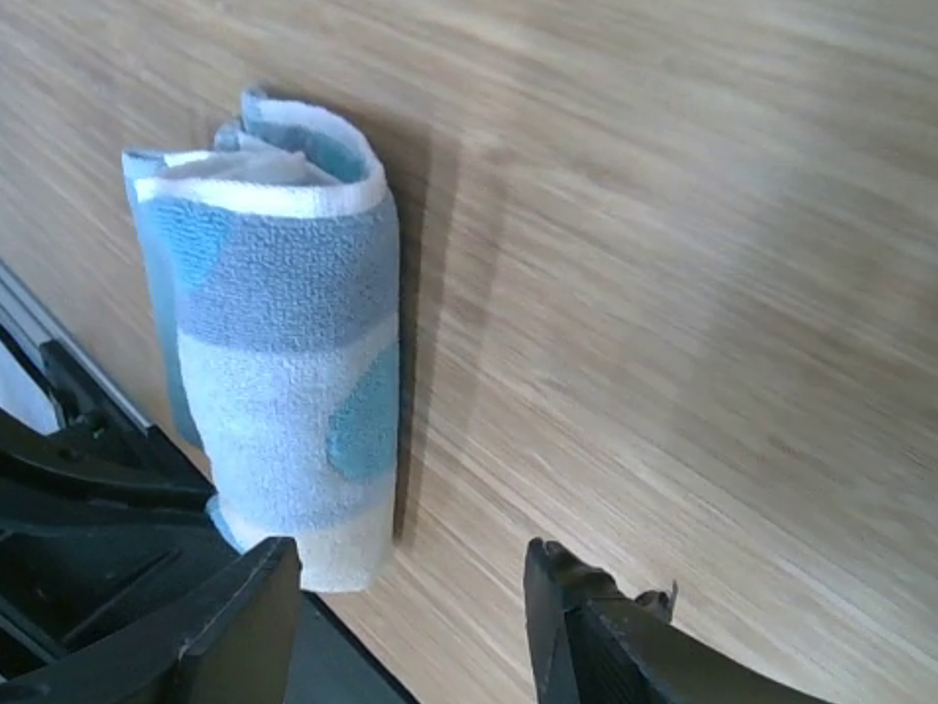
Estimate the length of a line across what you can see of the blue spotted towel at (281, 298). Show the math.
Actual size ≈ 14.3 cm
Edges: (242, 108), (342, 591)
Size in pixels = √((342 - 242)² + (591 - 108)²) = 493 px
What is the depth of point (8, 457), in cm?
25.4
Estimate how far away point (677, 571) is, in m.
0.178
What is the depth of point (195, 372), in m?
0.200
